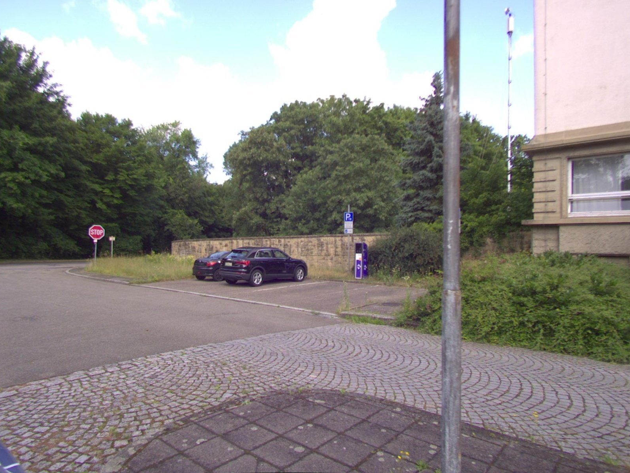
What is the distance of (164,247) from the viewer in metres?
62.8

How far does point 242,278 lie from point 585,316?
37.7ft

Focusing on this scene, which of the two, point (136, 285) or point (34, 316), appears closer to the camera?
point (34, 316)

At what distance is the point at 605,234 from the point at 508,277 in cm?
665

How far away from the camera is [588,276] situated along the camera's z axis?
7454 millimetres

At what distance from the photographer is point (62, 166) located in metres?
36.9

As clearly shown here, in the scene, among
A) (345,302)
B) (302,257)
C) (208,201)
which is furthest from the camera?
(208,201)

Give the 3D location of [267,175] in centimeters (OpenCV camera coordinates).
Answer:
(-613, -749, 4944)

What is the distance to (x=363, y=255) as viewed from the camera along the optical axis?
17.9 meters

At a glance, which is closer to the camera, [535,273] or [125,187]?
[535,273]

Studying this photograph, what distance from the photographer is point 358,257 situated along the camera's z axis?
59.1 feet

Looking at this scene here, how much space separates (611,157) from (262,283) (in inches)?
502

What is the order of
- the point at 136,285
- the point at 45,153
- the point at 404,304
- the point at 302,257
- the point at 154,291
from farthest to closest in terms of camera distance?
the point at 45,153 → the point at 302,257 → the point at 136,285 → the point at 154,291 → the point at 404,304

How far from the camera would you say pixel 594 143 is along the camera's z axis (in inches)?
499

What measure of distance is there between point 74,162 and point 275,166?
67.9ft

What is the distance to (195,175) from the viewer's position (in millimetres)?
67515

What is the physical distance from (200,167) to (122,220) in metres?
19.8

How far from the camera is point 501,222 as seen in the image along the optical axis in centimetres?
1707

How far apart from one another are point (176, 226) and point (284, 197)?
2338 cm

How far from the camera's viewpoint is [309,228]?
35732mm

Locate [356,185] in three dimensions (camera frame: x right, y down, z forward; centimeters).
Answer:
(358, -428, 3425)

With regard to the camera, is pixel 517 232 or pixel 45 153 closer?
pixel 517 232

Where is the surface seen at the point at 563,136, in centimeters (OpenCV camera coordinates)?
(793, -311, 1310)
